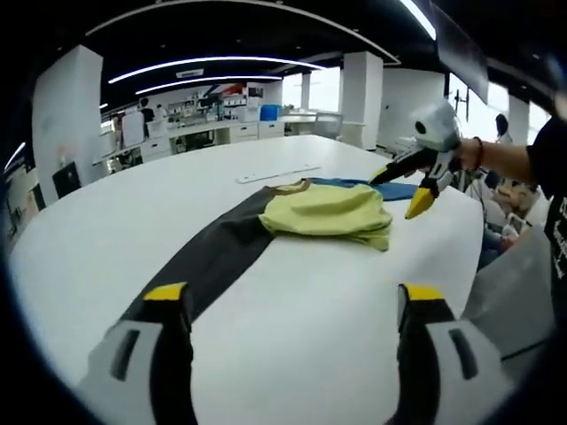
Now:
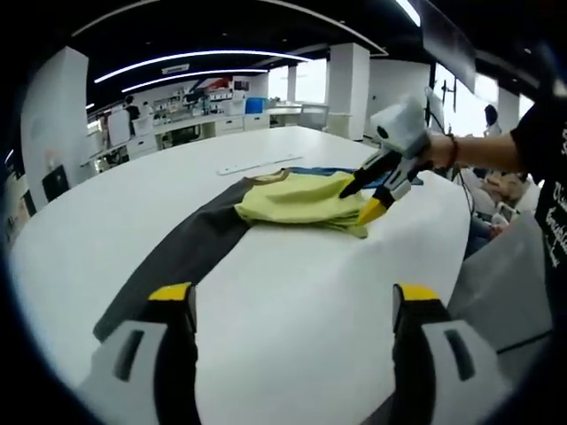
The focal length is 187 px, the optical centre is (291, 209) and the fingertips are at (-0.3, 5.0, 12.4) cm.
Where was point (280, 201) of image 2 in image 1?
[305, 212]
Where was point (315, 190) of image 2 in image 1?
[339, 202]
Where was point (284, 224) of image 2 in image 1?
[308, 236]
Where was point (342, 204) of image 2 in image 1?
[365, 216]
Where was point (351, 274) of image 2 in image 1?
[373, 287]
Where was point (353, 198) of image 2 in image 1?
[376, 211]
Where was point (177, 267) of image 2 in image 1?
[199, 275]
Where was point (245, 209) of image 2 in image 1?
[270, 220]
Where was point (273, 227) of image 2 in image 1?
[296, 239]
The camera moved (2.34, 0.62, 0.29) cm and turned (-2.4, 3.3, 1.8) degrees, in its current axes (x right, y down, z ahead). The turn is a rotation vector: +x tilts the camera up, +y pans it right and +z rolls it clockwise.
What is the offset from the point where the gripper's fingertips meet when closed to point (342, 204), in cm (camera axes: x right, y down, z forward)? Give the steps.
In image 1: (365, 216)
Lens distortion: too large to triangulate
Depth by eye: about 31.9 cm
Right of the camera: about 8.9 cm
Down from the camera: about -0.9 cm
Offset = (right, down, depth) - fingertips = (8.9, -0.9, 31.9) - (-0.3, 5.0, 12.4) = (9.2, -5.9, 19.5) cm
If I closed now, would that point be between the fingertips? no
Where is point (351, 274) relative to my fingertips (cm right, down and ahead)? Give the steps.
In image 1: (373, 287)
Lens distortion: too large to triangulate
Depth by eye: about 23.8 cm
Right of the camera: about 8.2 cm
Down from the camera: about 9.1 cm
Offset = (right, down, depth) - fingertips = (8.2, 9.1, 23.8) - (-0.3, 5.0, 12.4) = (8.5, 4.1, 11.4) cm
If I closed now, would that point be between the fingertips? no
